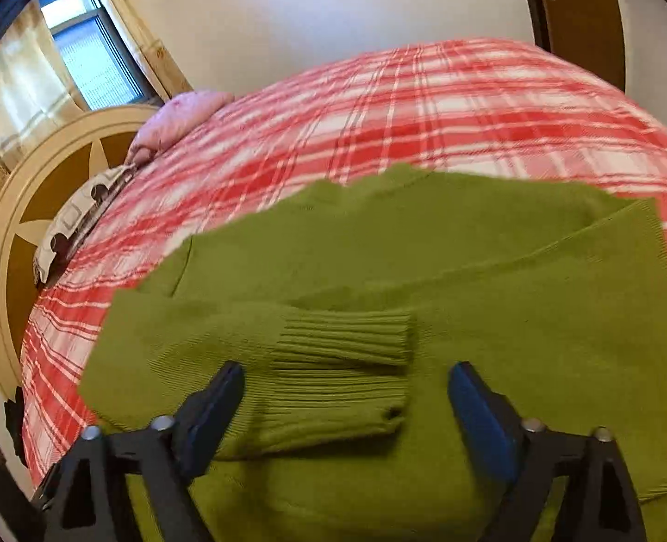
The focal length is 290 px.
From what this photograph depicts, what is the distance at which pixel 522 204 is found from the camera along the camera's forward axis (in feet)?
0.462

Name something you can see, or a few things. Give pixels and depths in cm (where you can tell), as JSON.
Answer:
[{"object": "green knitted sweater", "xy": [505, 300], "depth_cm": 11.1}, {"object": "curtained window", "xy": [89, 54]}]

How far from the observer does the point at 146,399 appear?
0.475 ft

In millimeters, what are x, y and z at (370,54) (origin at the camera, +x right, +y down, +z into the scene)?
(126, -823, 842)

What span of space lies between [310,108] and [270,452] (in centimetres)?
51.2

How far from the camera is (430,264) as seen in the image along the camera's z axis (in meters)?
0.147

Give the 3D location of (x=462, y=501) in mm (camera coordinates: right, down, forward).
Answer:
(47, 86, 72)

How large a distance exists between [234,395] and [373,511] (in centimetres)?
7.3

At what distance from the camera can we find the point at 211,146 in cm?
59.6

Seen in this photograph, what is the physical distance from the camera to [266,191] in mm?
293

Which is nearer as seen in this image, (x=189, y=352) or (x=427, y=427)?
(x=427, y=427)

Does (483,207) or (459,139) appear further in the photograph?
(459,139)

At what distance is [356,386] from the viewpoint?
0.373 ft

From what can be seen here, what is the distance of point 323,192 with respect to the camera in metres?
0.236

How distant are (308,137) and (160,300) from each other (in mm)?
265

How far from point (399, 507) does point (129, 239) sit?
1.880 feet

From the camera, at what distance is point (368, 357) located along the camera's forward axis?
0.382ft

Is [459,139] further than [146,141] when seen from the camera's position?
No
